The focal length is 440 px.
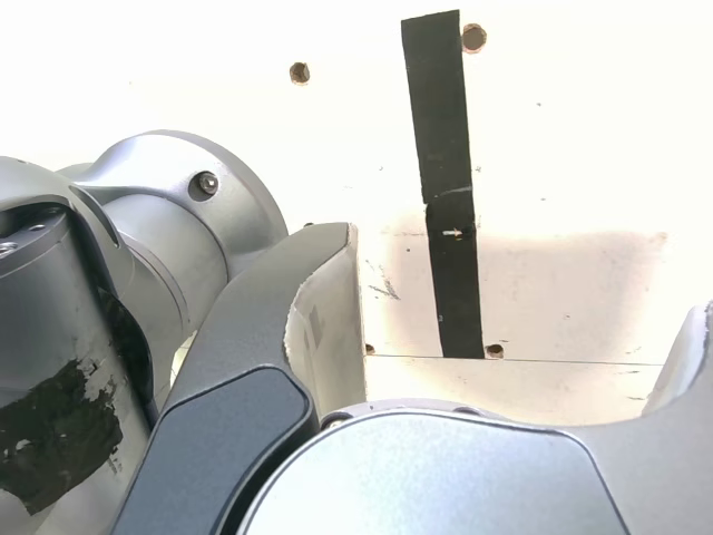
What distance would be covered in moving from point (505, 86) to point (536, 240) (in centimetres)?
6.1

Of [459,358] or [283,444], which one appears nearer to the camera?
[283,444]

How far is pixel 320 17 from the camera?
0.504 ft

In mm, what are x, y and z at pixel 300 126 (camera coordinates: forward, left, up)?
(175, 21, 57)

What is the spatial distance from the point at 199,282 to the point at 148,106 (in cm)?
8.2

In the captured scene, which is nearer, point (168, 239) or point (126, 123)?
point (168, 239)

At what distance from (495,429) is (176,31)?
0.182 meters

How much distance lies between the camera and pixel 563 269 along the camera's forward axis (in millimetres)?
178

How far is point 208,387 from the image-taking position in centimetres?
7.2

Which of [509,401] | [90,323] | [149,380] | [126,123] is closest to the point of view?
[90,323]

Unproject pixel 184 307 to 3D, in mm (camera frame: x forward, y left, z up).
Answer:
(164, 64, -15)

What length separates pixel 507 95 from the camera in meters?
0.152

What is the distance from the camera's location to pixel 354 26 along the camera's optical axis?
0.500 feet

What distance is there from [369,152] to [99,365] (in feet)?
0.392

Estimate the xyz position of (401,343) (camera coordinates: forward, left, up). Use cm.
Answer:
(21.9, -2.4, -3.8)

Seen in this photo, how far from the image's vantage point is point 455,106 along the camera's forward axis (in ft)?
0.517

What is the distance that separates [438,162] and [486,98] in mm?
28

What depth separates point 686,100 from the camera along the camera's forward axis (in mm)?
140

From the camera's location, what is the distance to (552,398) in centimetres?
21.3

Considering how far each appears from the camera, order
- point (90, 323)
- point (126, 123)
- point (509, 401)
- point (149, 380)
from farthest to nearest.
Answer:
point (509, 401) > point (126, 123) > point (149, 380) > point (90, 323)

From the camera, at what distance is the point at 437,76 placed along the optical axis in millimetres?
154

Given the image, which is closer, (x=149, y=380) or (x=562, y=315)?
(x=149, y=380)

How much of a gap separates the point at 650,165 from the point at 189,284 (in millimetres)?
173
